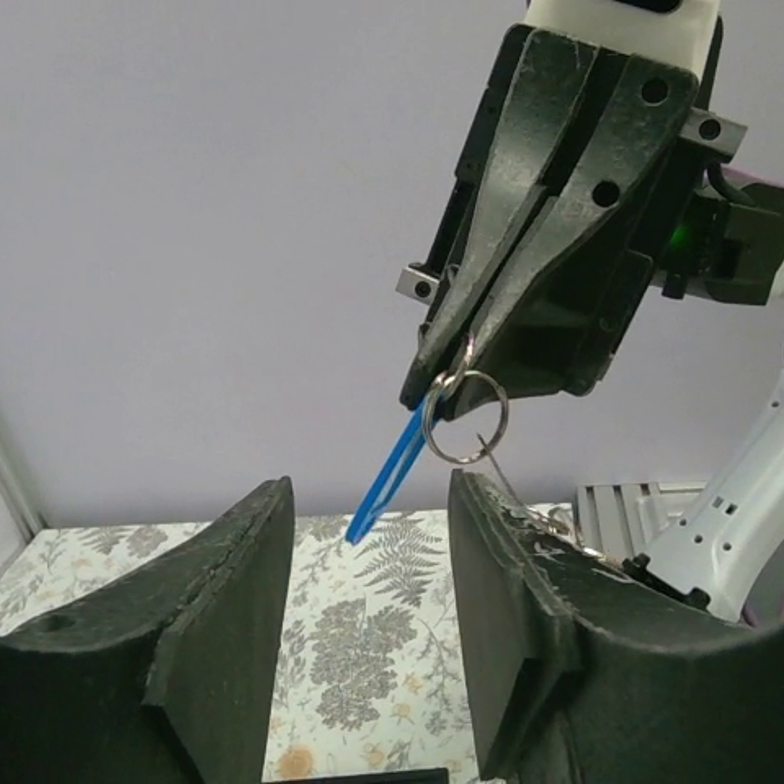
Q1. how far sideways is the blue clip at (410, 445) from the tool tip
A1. Estimate: 1.0 cm to the right.

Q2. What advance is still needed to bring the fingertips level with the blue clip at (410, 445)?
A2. Looks like 2.3 cm.

